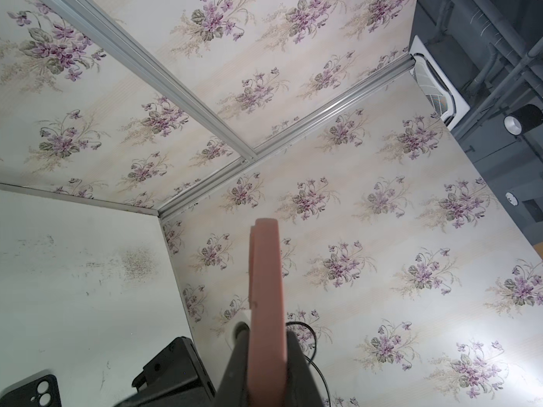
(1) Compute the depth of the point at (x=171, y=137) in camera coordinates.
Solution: 0.678 metres
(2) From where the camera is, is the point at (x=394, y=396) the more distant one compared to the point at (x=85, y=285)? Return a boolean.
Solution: true
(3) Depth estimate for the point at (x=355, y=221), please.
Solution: 0.803 metres
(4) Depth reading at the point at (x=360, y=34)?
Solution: 0.649 metres
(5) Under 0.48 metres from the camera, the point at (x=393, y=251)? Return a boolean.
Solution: false
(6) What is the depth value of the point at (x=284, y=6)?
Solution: 0.505 metres
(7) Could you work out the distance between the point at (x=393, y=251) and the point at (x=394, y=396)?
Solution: 0.355 metres
